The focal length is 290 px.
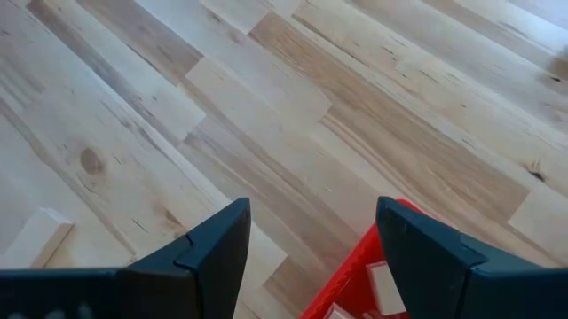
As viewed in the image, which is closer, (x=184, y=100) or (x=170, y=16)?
(x=184, y=100)

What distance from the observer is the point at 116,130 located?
0.936 feet

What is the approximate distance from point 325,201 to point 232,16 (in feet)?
0.71

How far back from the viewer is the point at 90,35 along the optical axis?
321mm

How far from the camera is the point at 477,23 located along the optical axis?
0.882ft

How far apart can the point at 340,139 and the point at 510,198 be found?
0.14 metres

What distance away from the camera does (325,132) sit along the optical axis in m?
0.26

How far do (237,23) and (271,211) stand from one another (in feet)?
0.65

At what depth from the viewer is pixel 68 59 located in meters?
0.32

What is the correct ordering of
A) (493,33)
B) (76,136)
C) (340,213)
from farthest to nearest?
1. (76,136)
2. (493,33)
3. (340,213)

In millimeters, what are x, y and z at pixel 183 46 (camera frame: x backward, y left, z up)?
(-302, 113, 120)

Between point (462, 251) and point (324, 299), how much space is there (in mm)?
129

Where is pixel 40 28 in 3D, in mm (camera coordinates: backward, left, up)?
(-332, 290, 153)

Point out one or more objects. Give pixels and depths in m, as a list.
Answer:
- red bin [359,275]: 0.202 m

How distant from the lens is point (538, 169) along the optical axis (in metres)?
0.23

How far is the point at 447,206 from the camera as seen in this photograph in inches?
9.11

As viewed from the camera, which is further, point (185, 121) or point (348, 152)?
point (185, 121)

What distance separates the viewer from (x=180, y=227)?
0.25 m
